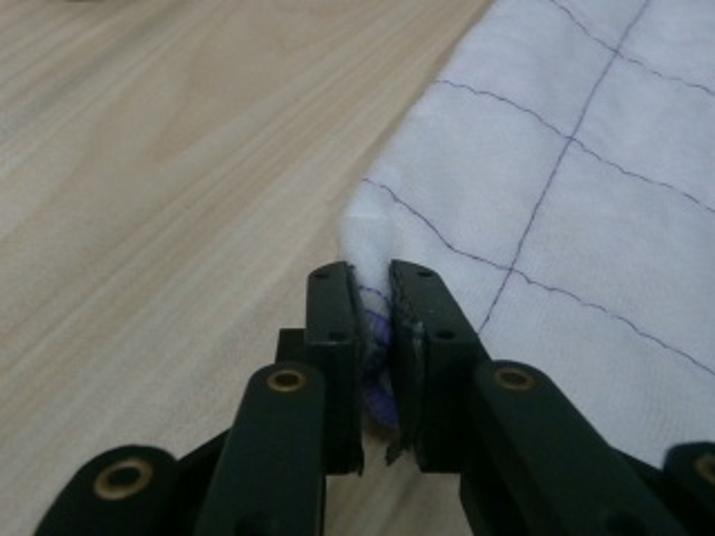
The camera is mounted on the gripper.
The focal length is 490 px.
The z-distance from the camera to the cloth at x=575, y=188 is 127 millimeters.
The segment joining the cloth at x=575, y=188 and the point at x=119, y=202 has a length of 120 millimeters.
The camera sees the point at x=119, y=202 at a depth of 127 millimeters.
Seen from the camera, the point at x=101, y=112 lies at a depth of 141 millimeters.
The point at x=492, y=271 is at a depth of 107 millimeters.
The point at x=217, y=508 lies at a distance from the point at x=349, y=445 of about 30 millimeters.
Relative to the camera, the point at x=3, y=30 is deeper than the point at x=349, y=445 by 78 millimeters.
